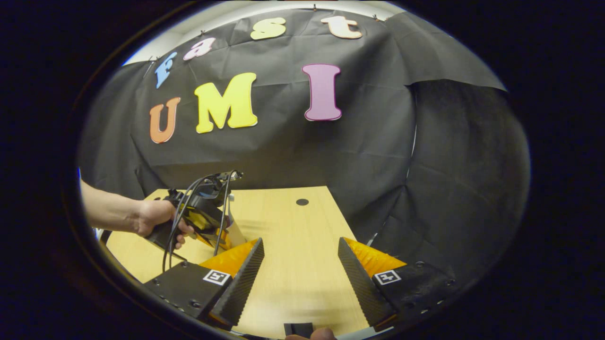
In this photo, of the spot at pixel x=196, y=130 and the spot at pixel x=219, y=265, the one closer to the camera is the spot at pixel x=219, y=265.
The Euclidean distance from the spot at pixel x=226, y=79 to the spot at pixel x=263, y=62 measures 20.6 centimeters.
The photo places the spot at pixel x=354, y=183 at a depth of 71.9 centimeters.
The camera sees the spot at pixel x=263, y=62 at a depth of 51.0 centimeters.
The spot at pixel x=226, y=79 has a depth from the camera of 53.3 centimeters.
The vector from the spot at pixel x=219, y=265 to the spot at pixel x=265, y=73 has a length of 76.2 centimeters.
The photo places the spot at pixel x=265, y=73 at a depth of 53.4 centimeters.
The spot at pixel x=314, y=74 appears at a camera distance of 52.5 centimeters.
